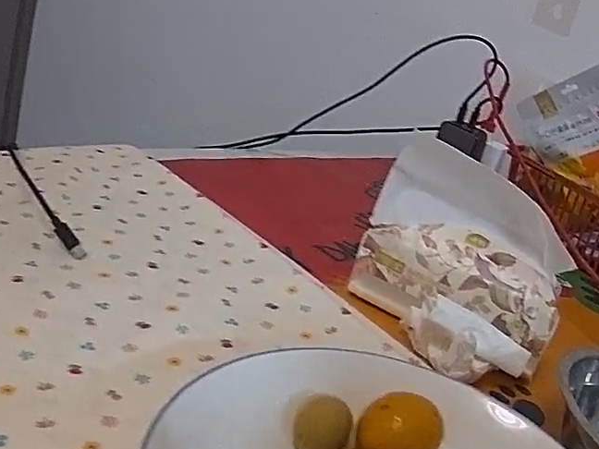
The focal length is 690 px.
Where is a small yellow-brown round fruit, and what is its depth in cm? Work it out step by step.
Position in the image: (323, 425)
Edge pixels: (293, 425), (350, 434)
Apparent size = √((350 − 293)² + (434 − 425)²) = 58 px
Real size ≈ 2.5 cm
Depth = focal length × real size ÷ apparent size = 690 × 2.5 ÷ 58 = 29.7 cm
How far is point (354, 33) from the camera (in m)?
0.959
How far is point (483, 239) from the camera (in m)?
0.421
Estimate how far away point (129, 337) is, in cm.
35.4
